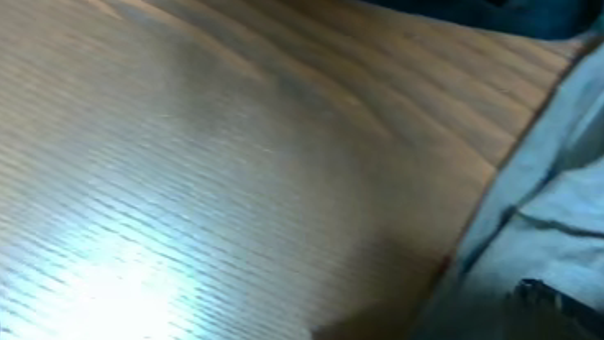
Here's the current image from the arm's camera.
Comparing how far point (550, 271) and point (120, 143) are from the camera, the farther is point (550, 271).
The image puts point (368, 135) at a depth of 25.1 cm.
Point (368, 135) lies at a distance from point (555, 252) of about 10.6 cm.
